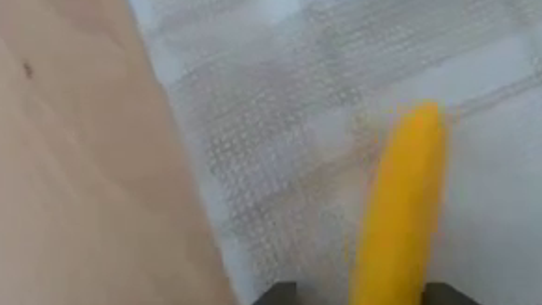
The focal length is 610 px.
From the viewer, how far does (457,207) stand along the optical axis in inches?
4.04

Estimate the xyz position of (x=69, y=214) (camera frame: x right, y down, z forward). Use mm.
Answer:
(-39, 12, 120)

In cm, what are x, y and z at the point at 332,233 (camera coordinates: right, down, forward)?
(1.1, 1.4, 10.4)

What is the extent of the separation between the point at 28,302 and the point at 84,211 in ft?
0.07

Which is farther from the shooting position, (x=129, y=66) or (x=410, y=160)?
(x=129, y=66)

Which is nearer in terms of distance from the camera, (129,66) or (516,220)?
(516,220)

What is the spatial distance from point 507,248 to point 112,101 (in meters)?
0.08

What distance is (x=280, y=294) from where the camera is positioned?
0.09 m

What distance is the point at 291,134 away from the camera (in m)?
0.11

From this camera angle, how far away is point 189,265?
0.375 feet

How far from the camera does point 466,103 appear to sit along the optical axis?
0.350ft

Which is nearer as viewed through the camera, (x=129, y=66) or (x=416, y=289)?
(x=416, y=289)

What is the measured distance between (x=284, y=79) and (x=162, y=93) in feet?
0.08

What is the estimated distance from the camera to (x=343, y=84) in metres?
0.11

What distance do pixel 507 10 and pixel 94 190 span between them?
8.5cm

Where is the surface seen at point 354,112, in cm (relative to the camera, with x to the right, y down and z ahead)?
(1.5, -0.7, 10.7)

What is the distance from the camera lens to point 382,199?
10.0cm

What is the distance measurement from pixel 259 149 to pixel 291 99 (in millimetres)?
11

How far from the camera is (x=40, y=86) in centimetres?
12.6

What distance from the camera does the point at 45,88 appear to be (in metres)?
0.13

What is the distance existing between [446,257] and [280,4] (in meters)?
0.06
